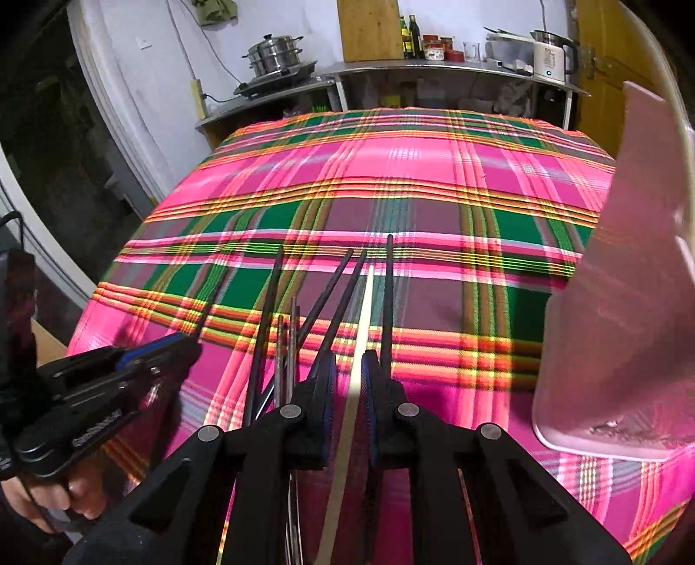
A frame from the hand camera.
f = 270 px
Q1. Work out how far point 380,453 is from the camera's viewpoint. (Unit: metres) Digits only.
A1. 0.06

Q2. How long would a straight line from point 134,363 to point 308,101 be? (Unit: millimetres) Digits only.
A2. 1228

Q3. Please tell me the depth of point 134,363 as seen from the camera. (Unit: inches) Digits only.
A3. 5

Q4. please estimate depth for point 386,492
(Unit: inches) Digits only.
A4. 4

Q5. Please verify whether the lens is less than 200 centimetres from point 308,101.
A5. Yes.

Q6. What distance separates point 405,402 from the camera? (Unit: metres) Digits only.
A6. 0.08

